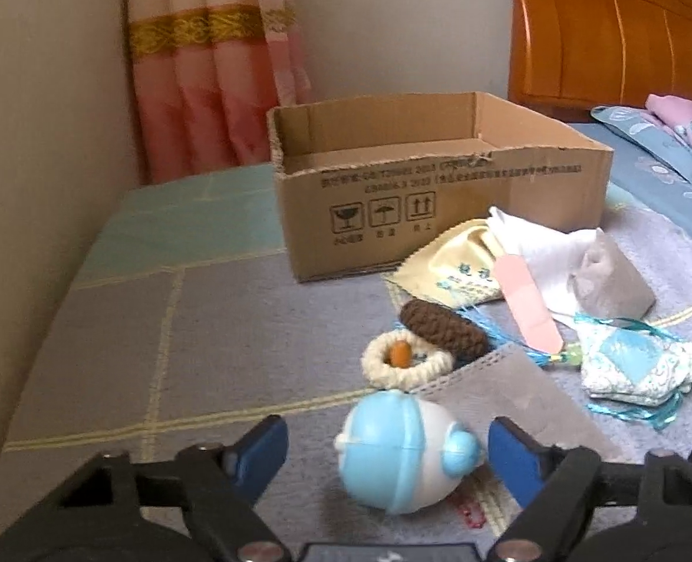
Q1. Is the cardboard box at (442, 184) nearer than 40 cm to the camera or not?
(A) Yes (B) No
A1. A

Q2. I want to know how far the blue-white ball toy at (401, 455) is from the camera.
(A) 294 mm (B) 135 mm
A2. B

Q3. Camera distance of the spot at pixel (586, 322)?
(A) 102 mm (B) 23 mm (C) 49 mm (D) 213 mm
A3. D

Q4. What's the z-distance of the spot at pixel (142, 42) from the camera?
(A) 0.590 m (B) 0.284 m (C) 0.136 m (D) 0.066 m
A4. A

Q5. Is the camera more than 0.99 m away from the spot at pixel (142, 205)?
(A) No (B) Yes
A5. A

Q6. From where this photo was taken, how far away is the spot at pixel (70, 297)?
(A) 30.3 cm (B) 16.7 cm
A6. A

